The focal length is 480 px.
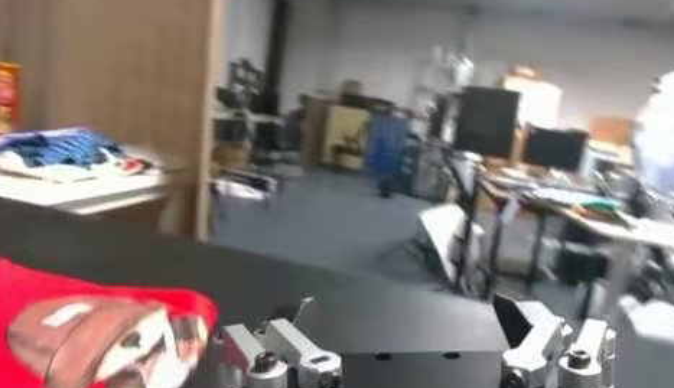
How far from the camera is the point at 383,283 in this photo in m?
0.602

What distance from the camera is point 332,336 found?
17.79 inches

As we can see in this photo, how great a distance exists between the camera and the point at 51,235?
538 millimetres

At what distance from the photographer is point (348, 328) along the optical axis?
18.62 inches

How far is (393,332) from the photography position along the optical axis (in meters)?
0.484

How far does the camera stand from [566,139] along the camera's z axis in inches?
79.26

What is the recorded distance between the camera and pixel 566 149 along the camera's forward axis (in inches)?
79.06

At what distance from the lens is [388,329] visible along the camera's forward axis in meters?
0.489
